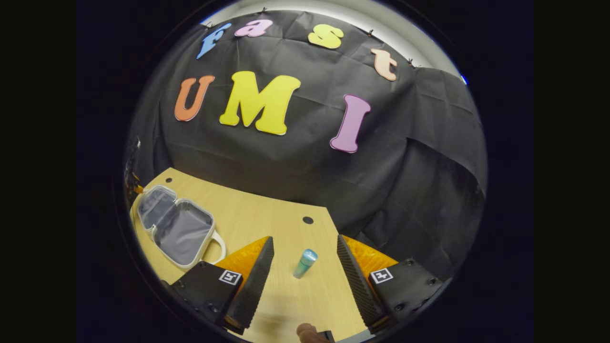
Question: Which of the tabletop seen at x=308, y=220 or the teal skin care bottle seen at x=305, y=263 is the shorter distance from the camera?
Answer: the teal skin care bottle

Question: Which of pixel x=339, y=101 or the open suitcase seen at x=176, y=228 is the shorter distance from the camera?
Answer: the open suitcase seen at x=176, y=228

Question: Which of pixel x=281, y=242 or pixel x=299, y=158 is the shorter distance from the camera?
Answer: pixel x=281, y=242

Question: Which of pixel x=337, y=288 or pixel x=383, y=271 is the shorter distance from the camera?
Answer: pixel x=383, y=271

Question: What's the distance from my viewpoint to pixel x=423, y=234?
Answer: 632 mm

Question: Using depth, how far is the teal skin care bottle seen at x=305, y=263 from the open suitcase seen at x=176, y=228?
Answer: 440 mm

